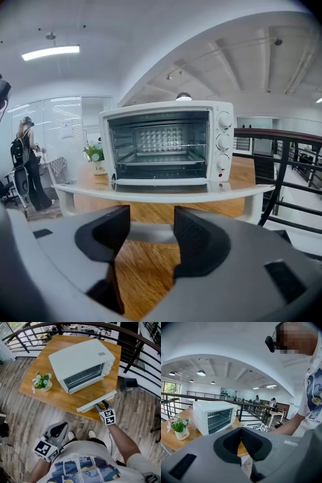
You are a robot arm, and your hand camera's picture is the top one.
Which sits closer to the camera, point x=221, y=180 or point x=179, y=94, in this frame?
point x=221, y=180
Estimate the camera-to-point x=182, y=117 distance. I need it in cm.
roughly 30.5 centimetres
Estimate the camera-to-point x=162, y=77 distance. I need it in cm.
roughly 302.1 centimetres
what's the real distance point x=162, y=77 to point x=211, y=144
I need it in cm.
roughly 427.1 centimetres
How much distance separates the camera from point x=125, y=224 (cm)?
roughly 8.4 centimetres
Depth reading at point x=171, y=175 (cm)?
roughly 33.7 centimetres
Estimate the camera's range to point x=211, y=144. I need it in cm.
roughly 26.9 centimetres
